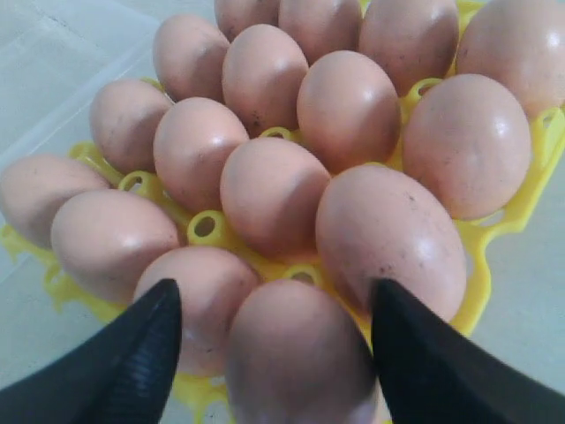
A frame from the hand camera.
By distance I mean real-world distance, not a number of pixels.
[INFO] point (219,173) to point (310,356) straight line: 8.6 cm
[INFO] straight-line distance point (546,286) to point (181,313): 15.0 cm
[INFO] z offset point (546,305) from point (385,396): 6.8 cm
